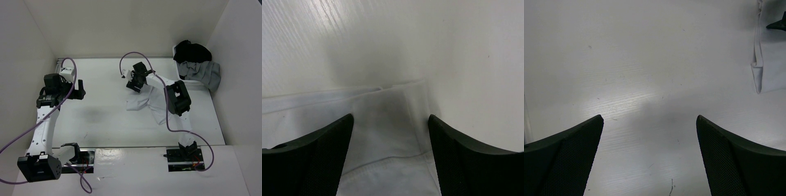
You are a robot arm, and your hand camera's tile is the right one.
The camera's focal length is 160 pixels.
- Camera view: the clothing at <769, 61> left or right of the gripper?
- right
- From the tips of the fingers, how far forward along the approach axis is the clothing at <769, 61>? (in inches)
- Approximately 9.1 in.
